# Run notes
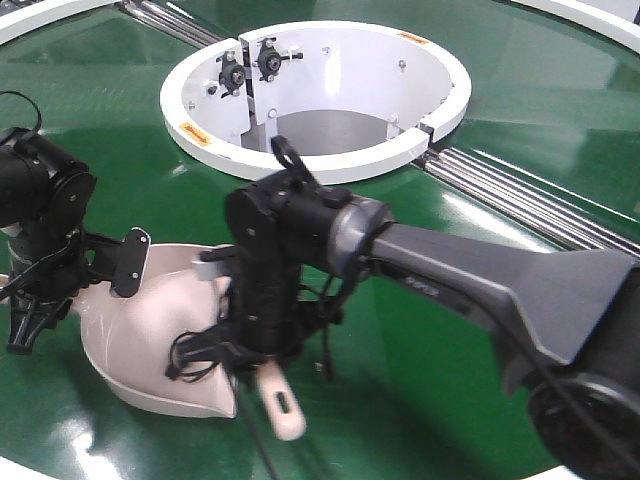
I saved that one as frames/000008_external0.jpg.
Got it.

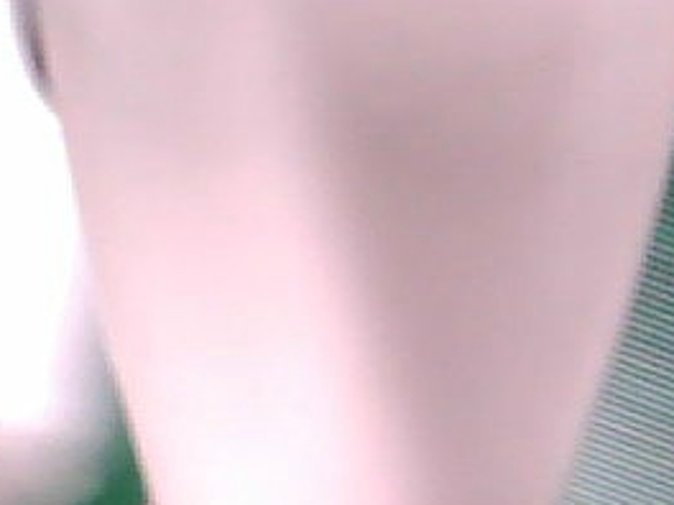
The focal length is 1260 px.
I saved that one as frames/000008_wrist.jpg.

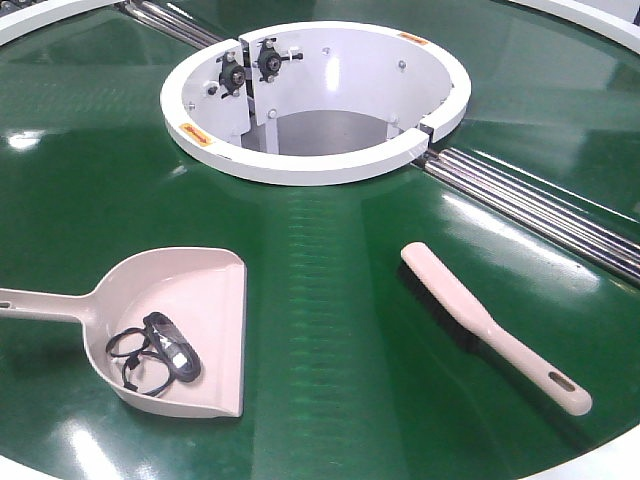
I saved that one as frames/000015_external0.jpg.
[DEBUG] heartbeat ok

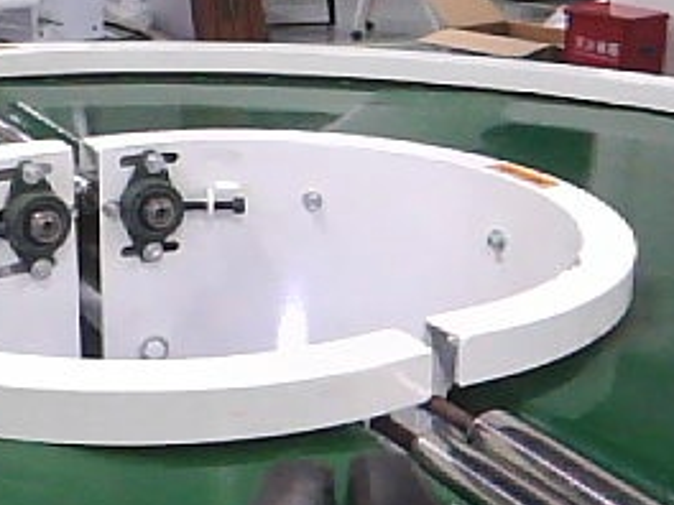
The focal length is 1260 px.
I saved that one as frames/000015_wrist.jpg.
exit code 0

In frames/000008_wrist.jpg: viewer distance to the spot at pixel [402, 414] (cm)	8.4
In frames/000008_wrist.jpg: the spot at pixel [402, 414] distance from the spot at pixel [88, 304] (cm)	12.2
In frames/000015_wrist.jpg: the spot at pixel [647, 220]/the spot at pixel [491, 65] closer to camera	spot at pixel [647, 220]
